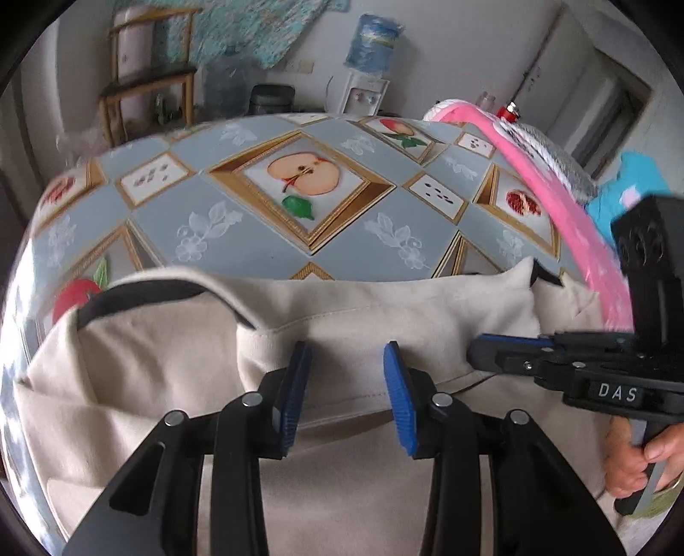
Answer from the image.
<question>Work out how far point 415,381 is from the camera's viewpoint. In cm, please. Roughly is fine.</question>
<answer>Approx. 9 cm</answer>
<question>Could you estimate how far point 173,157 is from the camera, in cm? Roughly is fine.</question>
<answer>Approx. 20 cm</answer>
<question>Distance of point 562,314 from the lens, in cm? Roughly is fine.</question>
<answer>Approx. 19 cm</answer>
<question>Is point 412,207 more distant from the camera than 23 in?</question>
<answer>No</answer>
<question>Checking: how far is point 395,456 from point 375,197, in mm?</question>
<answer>Approx. 204 mm</answer>
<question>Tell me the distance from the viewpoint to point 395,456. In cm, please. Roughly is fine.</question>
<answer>Approx. 10 cm</answer>
